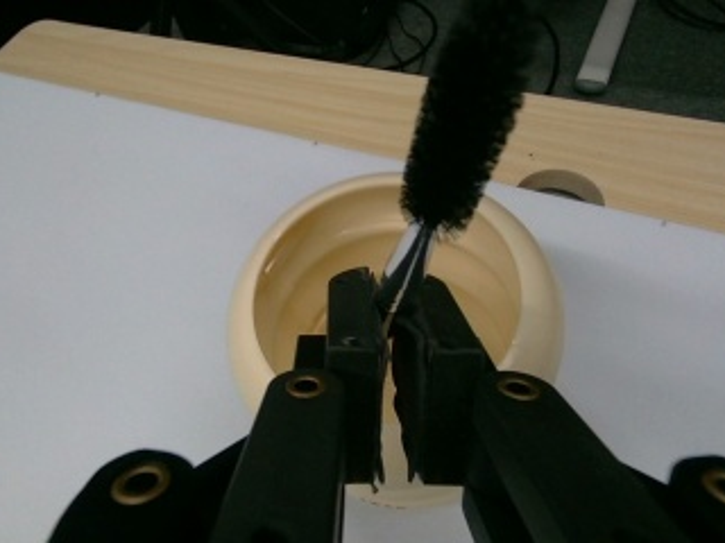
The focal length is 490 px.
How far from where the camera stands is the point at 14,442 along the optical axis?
9.58 inches

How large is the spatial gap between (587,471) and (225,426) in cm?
20.3

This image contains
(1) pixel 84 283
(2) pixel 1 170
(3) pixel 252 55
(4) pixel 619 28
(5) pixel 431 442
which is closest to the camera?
(5) pixel 431 442

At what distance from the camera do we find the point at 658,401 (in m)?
0.210

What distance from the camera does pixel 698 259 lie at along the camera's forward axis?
0.239 m

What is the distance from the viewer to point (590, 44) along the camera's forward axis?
1246 millimetres

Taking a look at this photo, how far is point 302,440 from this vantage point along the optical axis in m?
0.060

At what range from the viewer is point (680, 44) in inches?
49.17

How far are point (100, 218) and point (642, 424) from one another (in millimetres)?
319

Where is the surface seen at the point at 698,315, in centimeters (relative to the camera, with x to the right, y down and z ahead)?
(14.8, 2.0, 22.6)

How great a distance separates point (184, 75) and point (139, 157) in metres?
0.113

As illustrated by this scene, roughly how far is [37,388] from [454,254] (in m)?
0.234

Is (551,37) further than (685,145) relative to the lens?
Yes

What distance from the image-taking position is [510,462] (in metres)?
0.059

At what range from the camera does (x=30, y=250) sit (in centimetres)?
30.8

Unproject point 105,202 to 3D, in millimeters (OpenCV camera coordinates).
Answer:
(-172, -46, 318)

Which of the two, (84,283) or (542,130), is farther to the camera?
(542,130)

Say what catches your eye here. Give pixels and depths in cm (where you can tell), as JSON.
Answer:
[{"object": "black bottle brush", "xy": [465, 107]}, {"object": "cream-coloured ribbed jar", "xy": [277, 265], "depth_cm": 16.2}]
